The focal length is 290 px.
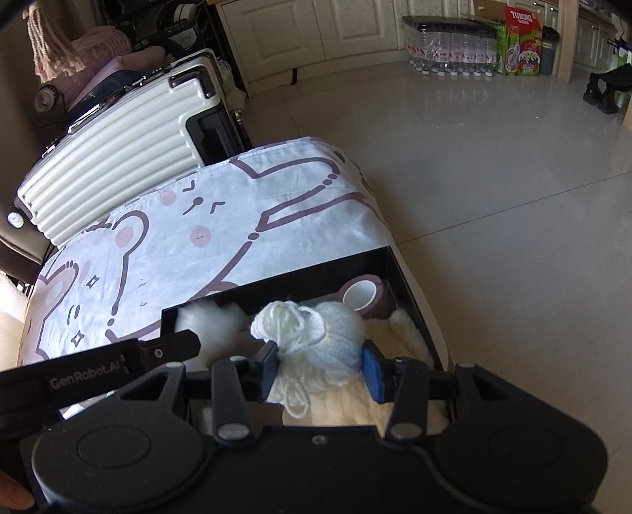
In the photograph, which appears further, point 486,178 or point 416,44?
point 416,44

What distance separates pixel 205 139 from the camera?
0.429 metres

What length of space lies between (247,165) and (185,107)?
0.144 meters

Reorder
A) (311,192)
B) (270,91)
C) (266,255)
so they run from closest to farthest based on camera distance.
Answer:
(266,255), (311,192), (270,91)

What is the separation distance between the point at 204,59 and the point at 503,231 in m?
0.620

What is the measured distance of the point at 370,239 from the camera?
0.318 m

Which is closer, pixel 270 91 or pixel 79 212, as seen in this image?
pixel 79 212

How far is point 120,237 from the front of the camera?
414mm

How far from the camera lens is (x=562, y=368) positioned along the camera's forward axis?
1.090 ft

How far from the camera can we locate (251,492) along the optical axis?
4.0 centimetres

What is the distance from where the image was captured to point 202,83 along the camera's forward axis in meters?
0.351

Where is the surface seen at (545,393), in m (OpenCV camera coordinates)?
(0.338, 0.179, 0.321)

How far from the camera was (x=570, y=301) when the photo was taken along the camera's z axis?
38.4 centimetres

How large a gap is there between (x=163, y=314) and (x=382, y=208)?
468 millimetres

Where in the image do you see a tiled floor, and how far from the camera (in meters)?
[493,178], 0.573 meters

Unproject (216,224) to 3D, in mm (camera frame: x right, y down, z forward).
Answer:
(-142, -67, 376)

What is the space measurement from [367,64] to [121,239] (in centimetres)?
122.9

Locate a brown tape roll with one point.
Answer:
(365, 297)

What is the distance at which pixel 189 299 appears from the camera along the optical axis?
31.3 centimetres
